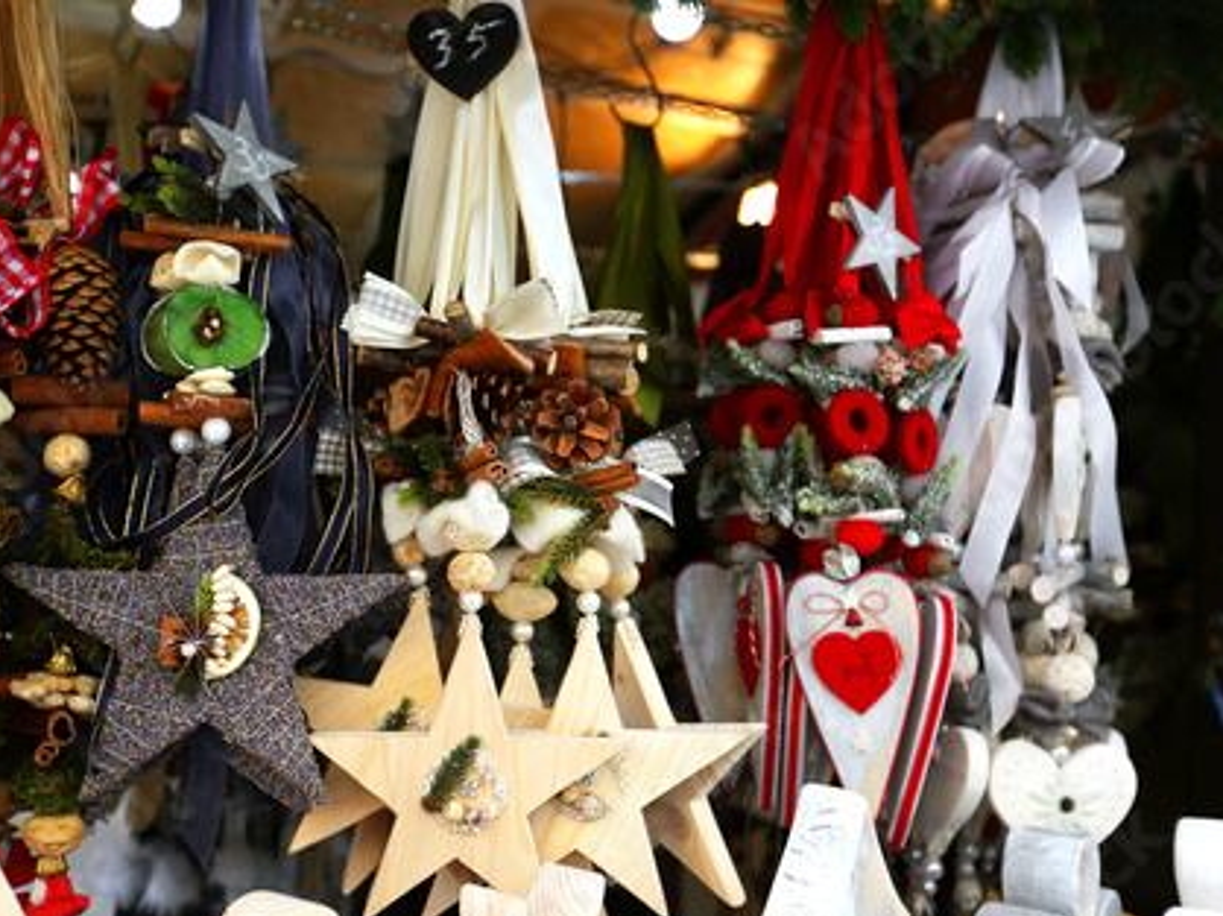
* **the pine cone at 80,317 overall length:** 65 mm
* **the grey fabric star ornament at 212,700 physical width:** 175 mm
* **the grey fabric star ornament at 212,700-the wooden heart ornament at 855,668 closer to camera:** The grey fabric star ornament
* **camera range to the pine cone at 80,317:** 977 mm
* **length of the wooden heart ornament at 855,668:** 119 mm
